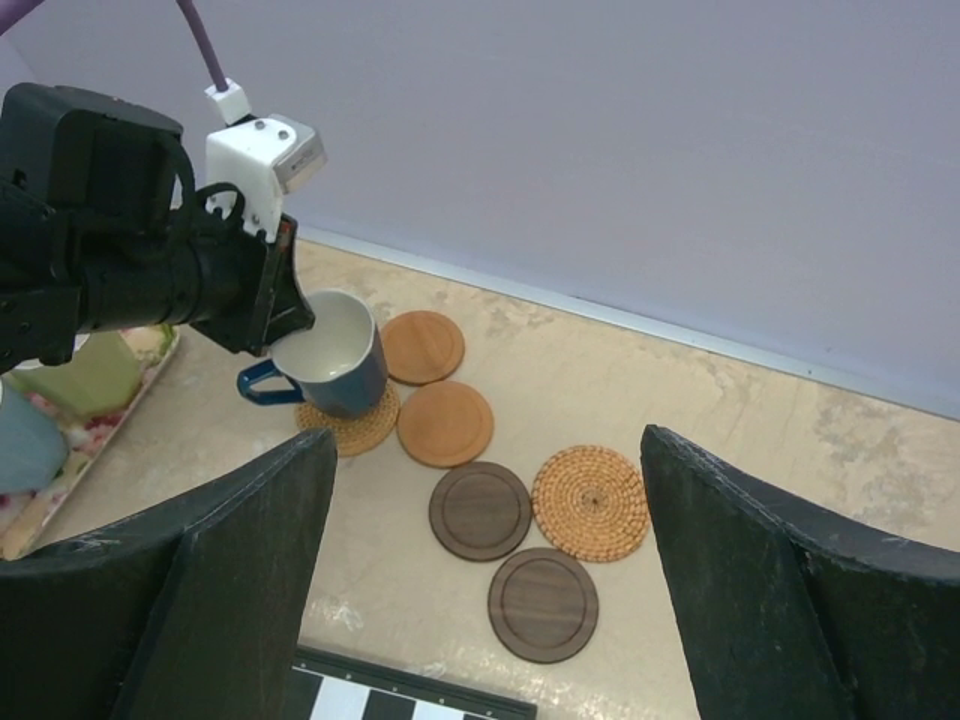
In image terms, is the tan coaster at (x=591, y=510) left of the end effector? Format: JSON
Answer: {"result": false}
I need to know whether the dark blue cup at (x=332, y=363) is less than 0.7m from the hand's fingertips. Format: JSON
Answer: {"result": true}
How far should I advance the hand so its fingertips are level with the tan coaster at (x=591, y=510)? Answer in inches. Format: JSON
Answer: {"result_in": 6.2}
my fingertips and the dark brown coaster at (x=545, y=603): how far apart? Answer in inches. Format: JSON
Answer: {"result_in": 14.8}
